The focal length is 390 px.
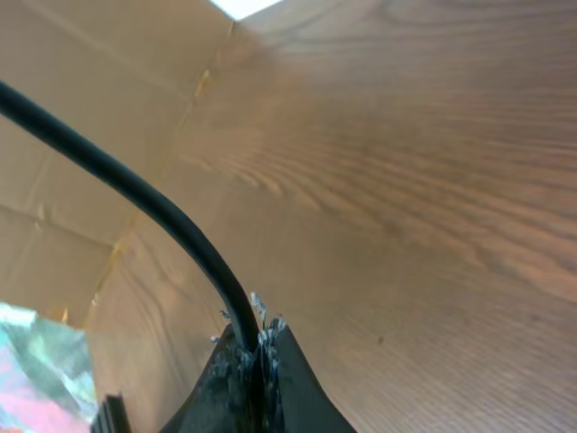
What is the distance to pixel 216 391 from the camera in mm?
66

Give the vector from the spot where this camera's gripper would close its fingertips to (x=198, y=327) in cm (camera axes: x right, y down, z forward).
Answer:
(-10.6, 10.9, 39.8)

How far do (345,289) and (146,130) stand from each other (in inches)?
27.00

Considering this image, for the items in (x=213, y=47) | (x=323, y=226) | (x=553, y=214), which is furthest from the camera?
(x=213, y=47)

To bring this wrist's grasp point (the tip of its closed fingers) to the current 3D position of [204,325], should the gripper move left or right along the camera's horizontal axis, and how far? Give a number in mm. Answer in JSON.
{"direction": "left", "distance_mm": 96}

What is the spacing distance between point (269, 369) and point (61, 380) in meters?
1.05

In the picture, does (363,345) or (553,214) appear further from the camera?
(363,345)

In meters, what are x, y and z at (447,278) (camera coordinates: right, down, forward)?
(0.109, 0.043, 0.282)

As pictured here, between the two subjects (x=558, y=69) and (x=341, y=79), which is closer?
(x=558, y=69)

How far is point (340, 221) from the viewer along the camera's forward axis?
382 mm

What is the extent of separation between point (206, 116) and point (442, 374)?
0.67m

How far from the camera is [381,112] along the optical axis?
0.40m

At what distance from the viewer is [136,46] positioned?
0.81 metres

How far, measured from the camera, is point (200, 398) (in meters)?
0.06

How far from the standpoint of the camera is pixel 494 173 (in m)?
0.29

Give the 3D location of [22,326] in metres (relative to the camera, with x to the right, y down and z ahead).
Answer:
(-0.603, 0.250, 0.824)

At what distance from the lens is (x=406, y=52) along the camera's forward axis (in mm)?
408

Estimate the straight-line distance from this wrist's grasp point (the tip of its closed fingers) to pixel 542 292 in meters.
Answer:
0.21

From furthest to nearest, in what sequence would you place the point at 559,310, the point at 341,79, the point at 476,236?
1. the point at 341,79
2. the point at 476,236
3. the point at 559,310

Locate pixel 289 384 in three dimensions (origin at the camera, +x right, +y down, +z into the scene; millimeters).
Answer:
(0, 29, 68)

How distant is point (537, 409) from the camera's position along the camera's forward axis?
21.8cm

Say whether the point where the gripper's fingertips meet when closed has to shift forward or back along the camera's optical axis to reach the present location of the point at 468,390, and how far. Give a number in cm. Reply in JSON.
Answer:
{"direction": "forward", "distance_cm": 15.1}

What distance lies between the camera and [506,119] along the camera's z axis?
0.30m

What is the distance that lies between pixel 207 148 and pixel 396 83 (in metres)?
0.41

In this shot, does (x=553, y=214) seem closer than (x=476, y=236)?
Yes

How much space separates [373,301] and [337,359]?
2.19 inches

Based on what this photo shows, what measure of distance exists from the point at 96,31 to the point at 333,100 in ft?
1.91
